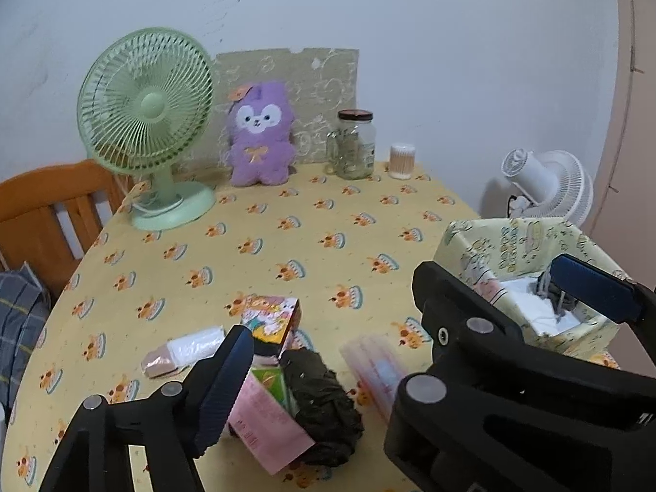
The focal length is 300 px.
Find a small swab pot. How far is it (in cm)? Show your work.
Position in the image: (403, 160)
Edges: (399, 179), (404, 143)
Size in pixels = √((404 − 399)² + (179 − 143)²) = 36 px
Actual size ≈ 7.9 cm
Distance = focal length × actual size ÷ size in pixels = 300 × 7.9 ÷ 36 = 65.8 cm
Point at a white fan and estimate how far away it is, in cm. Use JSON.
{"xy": [550, 184], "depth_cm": 63.9}
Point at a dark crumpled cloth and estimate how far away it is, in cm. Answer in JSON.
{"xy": [325, 402], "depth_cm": 19.1}
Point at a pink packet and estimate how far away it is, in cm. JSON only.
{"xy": [265, 429], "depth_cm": 17.4}
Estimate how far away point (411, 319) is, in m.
0.30
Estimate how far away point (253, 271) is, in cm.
36.3
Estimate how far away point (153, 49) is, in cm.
26.7
